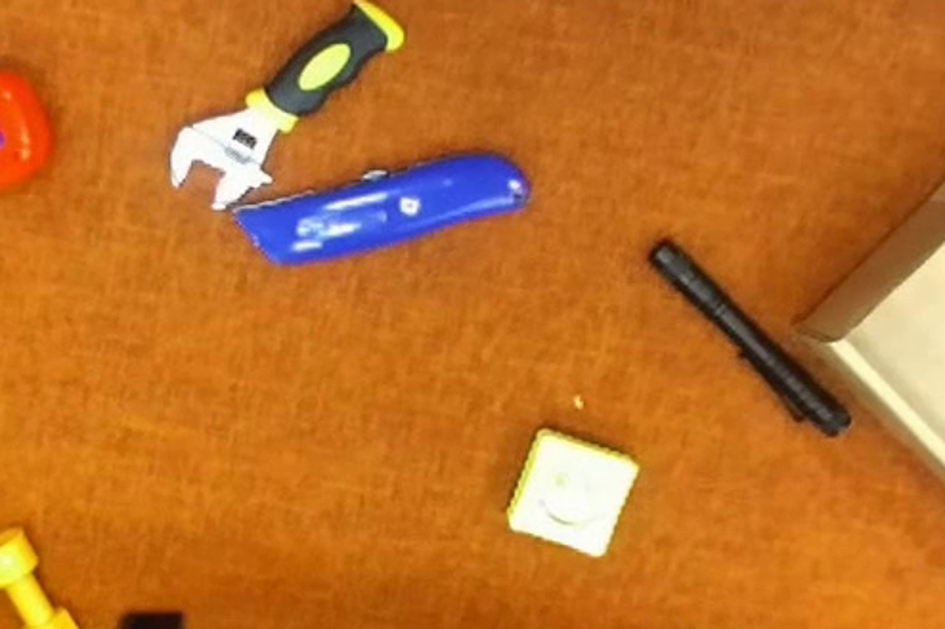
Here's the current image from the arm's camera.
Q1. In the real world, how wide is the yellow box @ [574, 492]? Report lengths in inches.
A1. 2.1

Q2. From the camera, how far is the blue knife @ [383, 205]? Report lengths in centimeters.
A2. 67.8

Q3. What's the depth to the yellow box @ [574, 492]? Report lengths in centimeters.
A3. 71.3

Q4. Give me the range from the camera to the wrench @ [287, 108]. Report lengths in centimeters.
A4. 67.7

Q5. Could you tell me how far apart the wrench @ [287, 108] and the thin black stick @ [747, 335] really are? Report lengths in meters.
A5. 0.248

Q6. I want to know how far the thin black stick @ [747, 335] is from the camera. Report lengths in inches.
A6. 26.9

